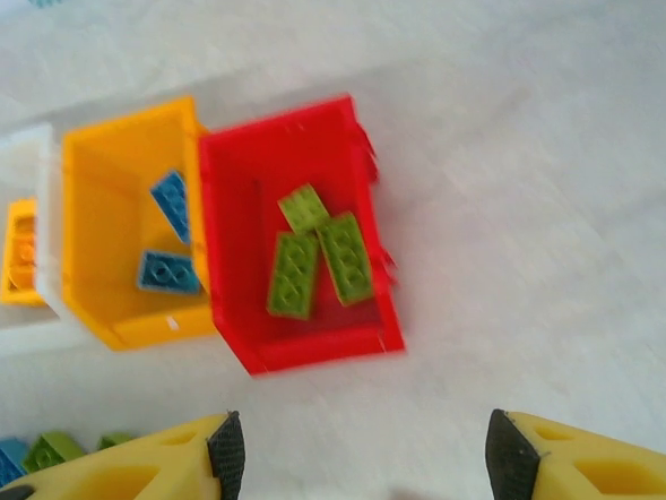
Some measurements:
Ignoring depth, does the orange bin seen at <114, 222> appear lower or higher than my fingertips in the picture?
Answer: higher
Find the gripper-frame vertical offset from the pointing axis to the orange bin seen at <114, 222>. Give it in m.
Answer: down by 0.059 m
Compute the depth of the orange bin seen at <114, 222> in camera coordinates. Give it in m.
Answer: 0.379 m
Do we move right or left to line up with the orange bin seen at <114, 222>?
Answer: left
